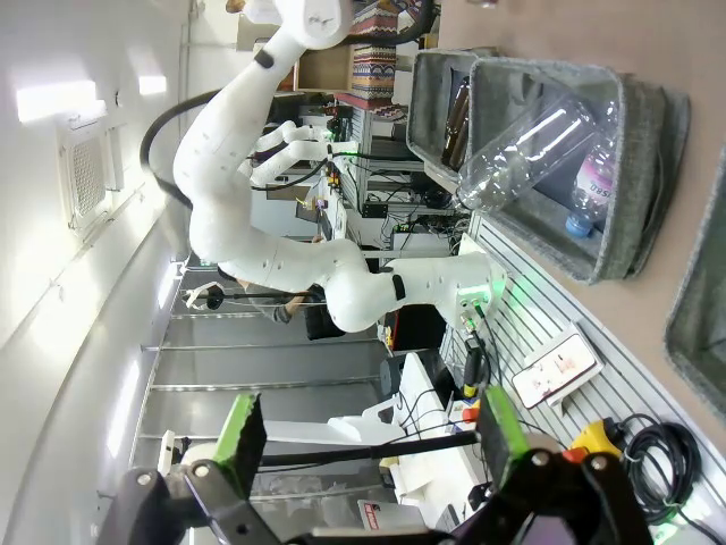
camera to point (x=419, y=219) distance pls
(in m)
2.47

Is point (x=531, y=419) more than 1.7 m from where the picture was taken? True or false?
False

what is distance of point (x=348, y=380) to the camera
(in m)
3.97

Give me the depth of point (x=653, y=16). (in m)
0.29

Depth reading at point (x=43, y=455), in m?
1.61

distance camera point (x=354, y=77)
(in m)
2.23

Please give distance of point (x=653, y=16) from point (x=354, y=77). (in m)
2.18

